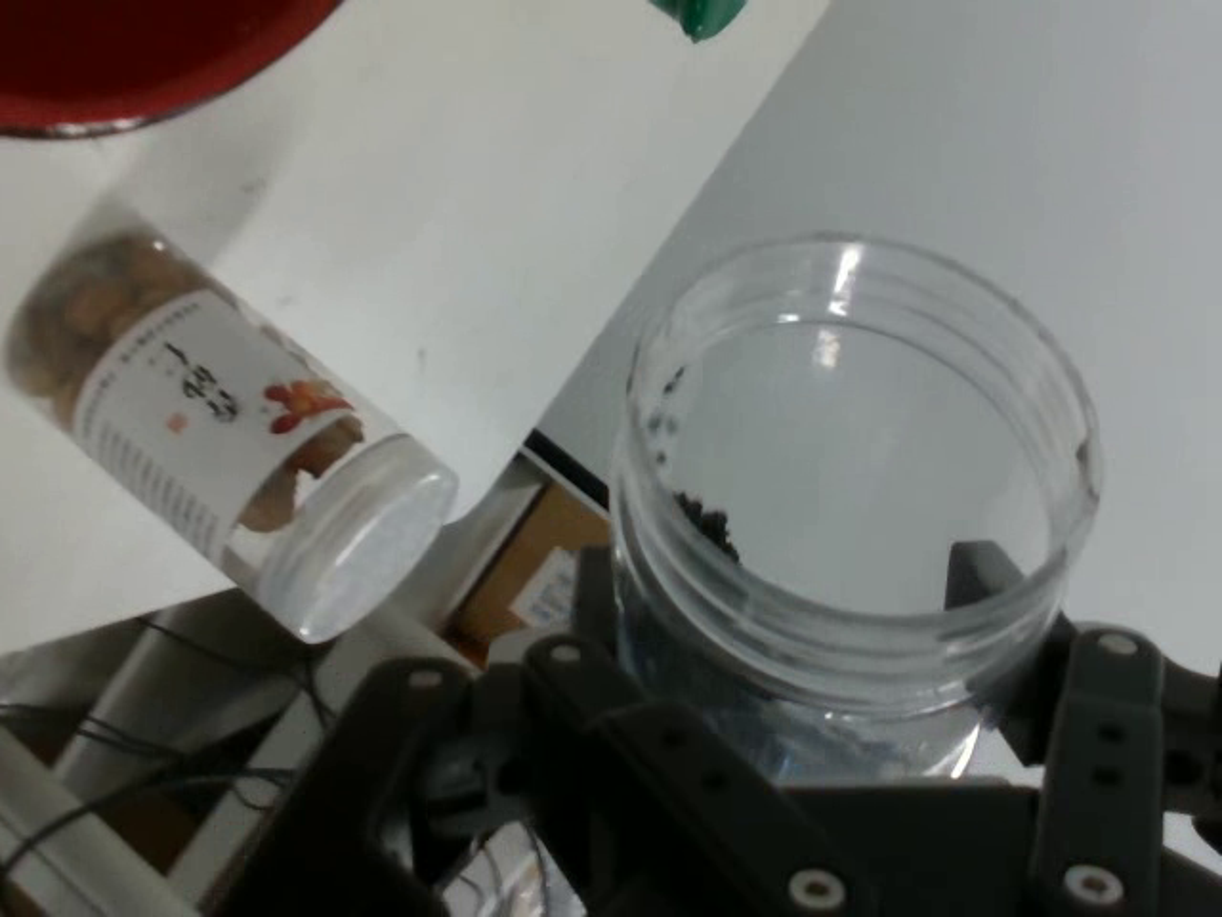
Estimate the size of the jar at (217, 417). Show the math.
Physical size ≈ 13.3 cm
Endpoints: (49, 272), (401, 577)
Apparent size = √((401 − 49)² + (577 − 272)²) = 466 px
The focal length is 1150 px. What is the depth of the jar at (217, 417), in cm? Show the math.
Distance = focal length × physical size ÷ apparent size = 1150 × 13.3 ÷ 466 = 32.8 cm
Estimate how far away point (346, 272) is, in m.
0.470
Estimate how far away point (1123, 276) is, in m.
1.001
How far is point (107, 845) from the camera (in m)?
0.800
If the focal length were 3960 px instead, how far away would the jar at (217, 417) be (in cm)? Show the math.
Distance = focal length × physical size ÷ apparent size = 3960 × 13.3 ÷ 466 = 113.0 cm
